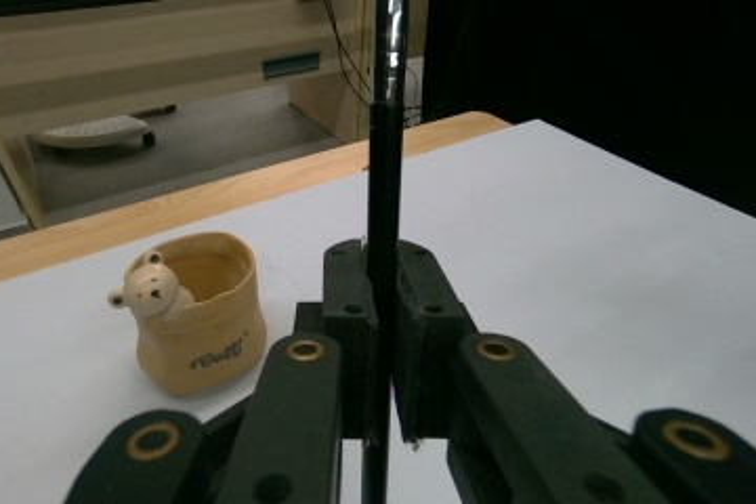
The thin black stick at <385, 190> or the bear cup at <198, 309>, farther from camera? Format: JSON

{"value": "bear cup"}

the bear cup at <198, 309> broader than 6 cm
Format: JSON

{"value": true}

